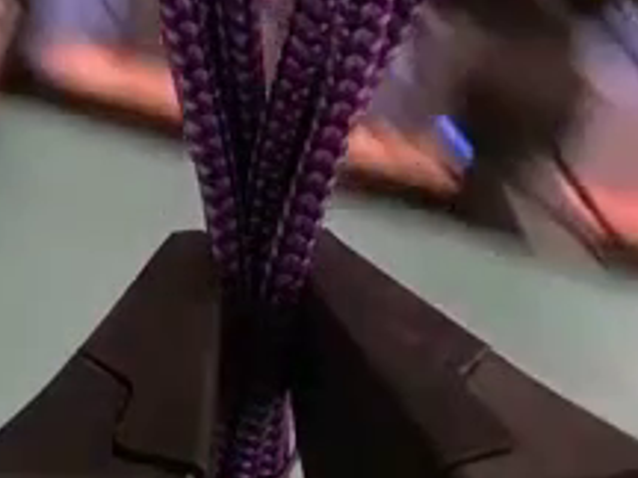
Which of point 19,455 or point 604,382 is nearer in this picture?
point 19,455

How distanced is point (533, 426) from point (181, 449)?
24 millimetres

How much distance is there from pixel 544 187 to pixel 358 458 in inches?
27.34

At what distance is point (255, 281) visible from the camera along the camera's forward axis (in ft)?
0.304

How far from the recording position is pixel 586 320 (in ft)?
2.149

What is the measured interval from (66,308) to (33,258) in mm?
49

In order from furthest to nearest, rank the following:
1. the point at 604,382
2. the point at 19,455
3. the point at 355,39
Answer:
the point at 604,382 > the point at 355,39 > the point at 19,455

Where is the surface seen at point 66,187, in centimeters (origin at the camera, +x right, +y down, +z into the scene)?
(-16.6, -3.4, 61.5)

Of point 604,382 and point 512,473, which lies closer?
point 512,473

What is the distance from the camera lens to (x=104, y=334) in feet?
0.256

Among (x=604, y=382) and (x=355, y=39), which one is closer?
(x=355, y=39)

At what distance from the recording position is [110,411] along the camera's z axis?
0.066 m

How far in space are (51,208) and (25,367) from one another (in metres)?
0.152

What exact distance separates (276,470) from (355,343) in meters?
0.027

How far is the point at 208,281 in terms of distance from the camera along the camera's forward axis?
9.1 cm

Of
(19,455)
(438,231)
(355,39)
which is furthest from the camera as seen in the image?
(438,231)

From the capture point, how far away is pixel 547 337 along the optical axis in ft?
2.050

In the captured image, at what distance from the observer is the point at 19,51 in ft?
2.164

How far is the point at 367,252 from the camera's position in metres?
0.650

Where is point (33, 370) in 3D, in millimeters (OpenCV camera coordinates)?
(-140, 64, 467)

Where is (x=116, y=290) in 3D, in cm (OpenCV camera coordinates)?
(-11.5, 2.9, 53.9)

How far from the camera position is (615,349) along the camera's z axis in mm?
634
